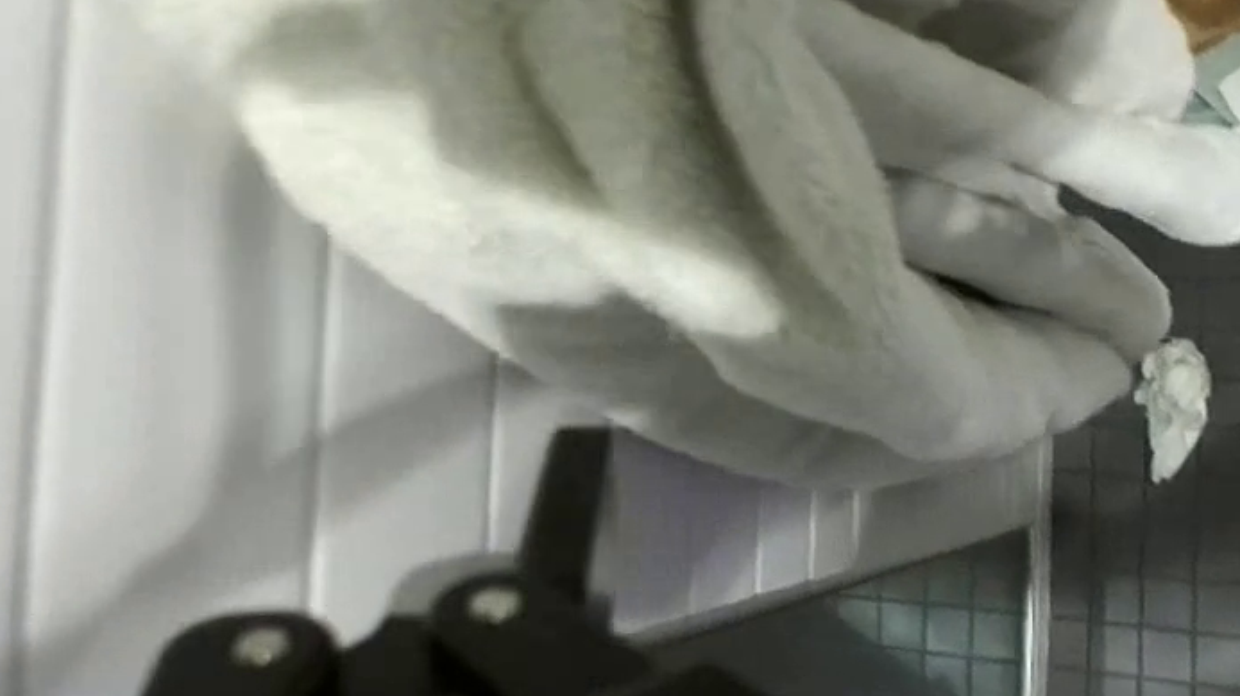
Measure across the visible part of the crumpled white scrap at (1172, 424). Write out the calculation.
Actual size ~ 15.5 cm
Edge pixels: (1172, 339), (1172, 478)
Size in pixels = 478 - 339 = 139 px
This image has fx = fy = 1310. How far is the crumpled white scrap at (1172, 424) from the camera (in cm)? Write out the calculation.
Depth = focal length * actual size / size in pixels = 1310 * 15.5 / 139 = 146.1 cm
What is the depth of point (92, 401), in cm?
23.8
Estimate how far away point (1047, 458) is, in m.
1.49
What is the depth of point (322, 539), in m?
0.30
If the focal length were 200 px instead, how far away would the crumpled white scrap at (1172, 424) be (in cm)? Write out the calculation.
Depth = focal length * actual size / size in pixels = 200 * 15.5 / 139 = 22.3 cm
